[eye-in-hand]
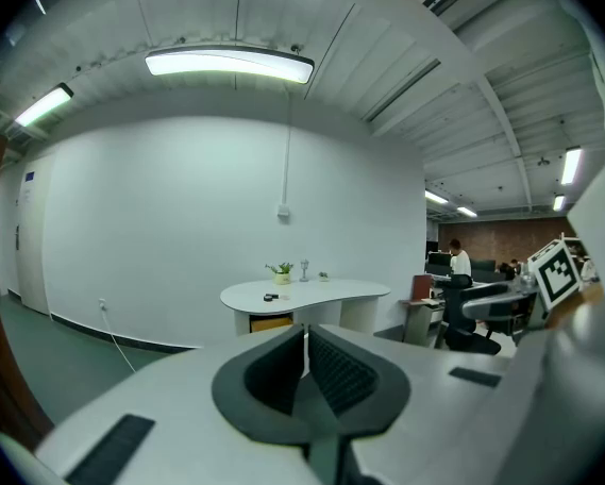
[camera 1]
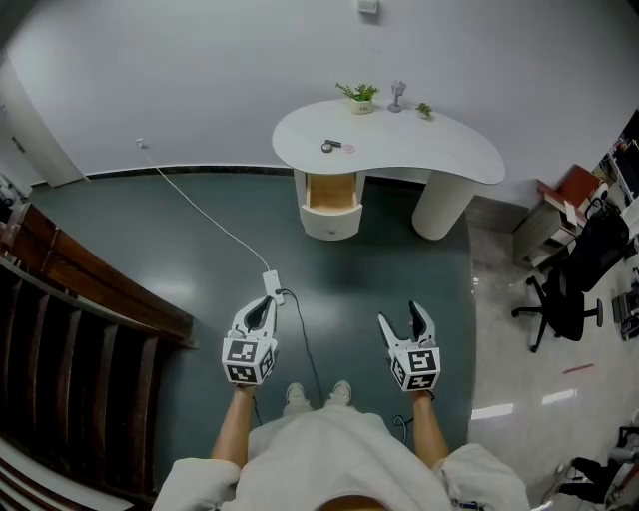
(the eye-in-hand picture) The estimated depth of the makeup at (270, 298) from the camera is 0.83 metres.
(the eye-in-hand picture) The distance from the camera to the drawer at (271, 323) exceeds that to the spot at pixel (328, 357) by 0.76 metres.
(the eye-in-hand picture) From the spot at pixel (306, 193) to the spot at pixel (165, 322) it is 1.73 metres.
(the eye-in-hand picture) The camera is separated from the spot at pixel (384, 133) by 1.72 metres.
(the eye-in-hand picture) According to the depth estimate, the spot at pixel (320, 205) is 1.46 metres from the camera.
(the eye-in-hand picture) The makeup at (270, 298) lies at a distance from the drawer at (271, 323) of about 0.16 metres.
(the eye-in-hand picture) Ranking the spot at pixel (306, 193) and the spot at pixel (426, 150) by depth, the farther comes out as the spot at pixel (426, 150).
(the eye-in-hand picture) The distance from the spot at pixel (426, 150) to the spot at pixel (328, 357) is 3.16 metres.
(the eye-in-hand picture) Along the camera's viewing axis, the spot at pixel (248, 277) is 1.28 metres out.
